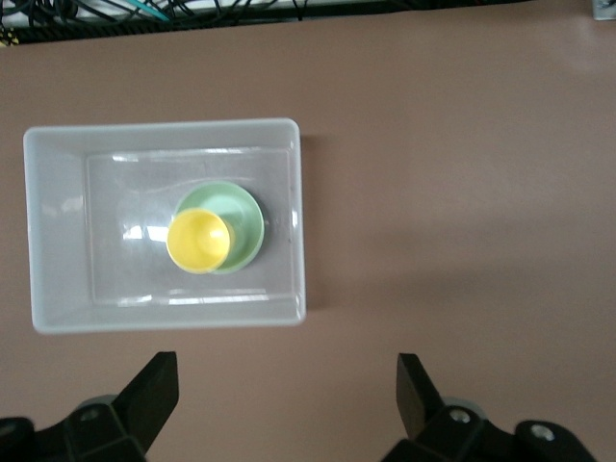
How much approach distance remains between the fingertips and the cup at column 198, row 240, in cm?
Approx. 29.8 centimeters
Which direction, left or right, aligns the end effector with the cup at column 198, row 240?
Left
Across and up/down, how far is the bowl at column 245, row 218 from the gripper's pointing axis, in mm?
Left 84 millimeters / up 54 millimeters
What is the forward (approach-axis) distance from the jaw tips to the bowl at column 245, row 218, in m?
Approx. 0.377 meters
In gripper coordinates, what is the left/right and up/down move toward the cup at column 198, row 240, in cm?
Left 12.8 centimeters / up 3.0 centimeters
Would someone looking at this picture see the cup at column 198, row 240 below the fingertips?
No
